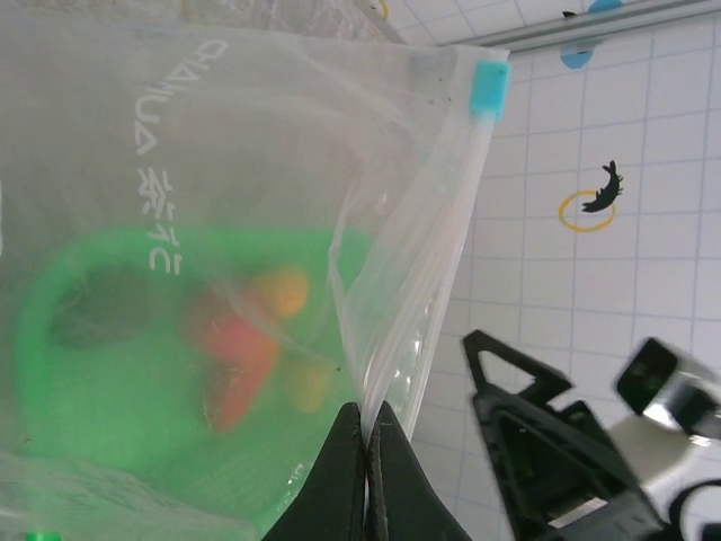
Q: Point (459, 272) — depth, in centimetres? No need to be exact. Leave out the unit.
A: 79
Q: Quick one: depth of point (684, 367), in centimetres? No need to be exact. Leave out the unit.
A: 23
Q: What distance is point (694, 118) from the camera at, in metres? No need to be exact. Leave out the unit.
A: 0.63
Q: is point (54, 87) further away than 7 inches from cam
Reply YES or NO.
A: YES
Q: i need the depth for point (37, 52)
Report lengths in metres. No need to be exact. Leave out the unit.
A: 0.30
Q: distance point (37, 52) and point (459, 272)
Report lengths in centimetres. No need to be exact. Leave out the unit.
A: 65
